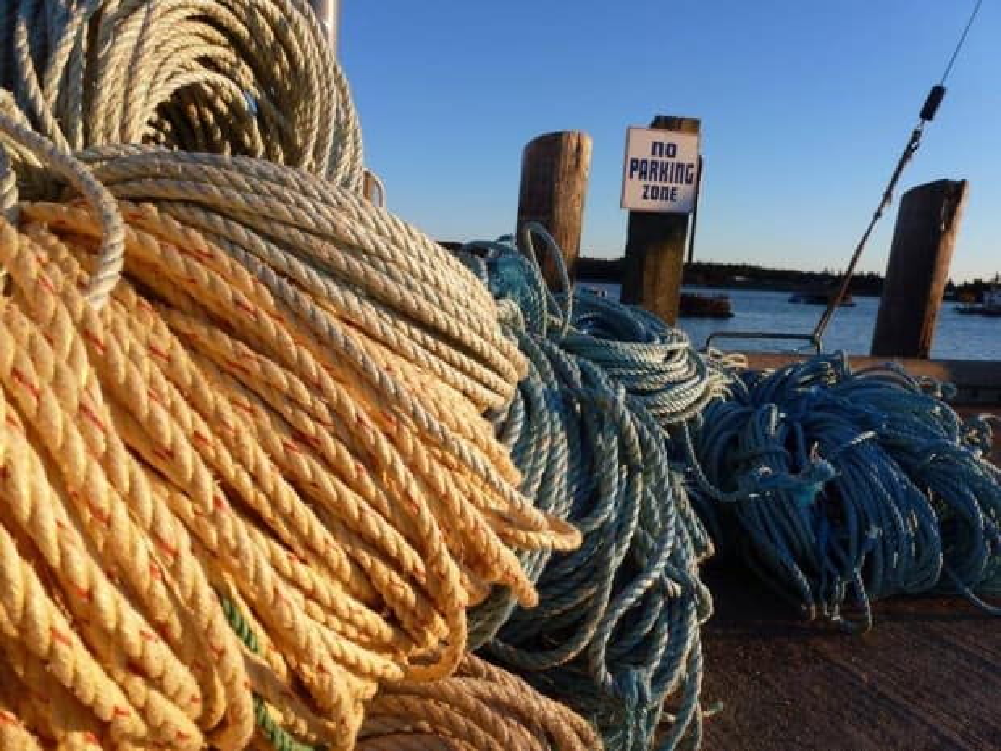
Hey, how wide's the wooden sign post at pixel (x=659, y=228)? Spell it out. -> Twenty-eight centimetres.
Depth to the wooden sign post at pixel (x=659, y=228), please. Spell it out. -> Four hundred seventy-six centimetres.
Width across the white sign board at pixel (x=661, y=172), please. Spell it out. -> Thirty-two centimetres.
